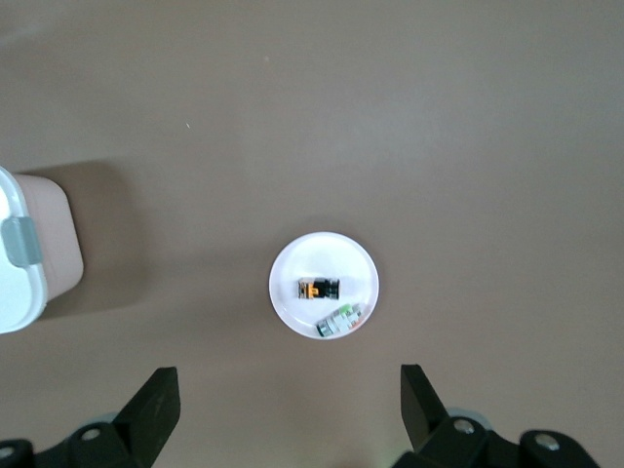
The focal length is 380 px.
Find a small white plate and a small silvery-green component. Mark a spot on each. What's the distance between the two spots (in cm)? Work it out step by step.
Small white plate: at (322, 253), depth ~ 64.2 cm
Small silvery-green component: at (342, 320), depth ~ 62.9 cm
Offset in the image plane ~ 11.7 cm
Depth offset = 64.2 - 62.9 = 1.3 cm
Straight-line distance = sqrt(offset in the image plane**2 + depth offset**2) = sqrt(11.7**2 + 1.3**2) = 11.8 cm
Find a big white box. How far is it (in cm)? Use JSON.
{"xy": [21, 256], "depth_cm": 49.0}
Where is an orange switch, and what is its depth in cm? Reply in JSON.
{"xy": [320, 290], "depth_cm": 61.4}
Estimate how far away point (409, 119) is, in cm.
61.1
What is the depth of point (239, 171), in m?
0.628
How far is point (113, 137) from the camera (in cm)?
62.3
